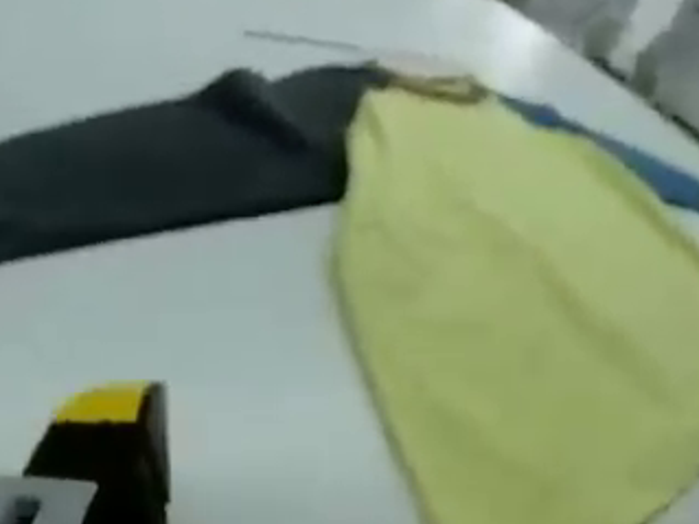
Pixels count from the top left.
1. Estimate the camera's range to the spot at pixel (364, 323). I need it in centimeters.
20.9
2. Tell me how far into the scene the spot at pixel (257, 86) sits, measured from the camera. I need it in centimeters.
31.7
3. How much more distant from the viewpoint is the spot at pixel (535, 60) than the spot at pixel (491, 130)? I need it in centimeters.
28.4
